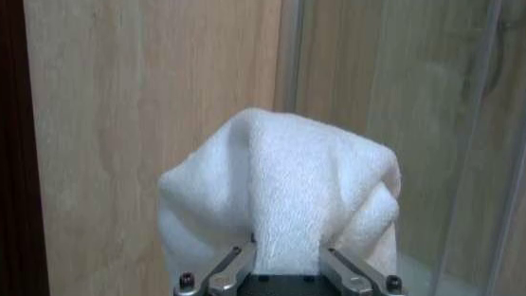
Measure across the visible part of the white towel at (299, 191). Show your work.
True size ≈ 18.7 cm
Endpoints: (159, 197), (399, 188)
Size in the image = √((399 - 159)² + (197 - 188)²) = 240 px
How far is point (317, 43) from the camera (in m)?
0.68
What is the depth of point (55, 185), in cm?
36.4
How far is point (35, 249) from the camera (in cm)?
34.0
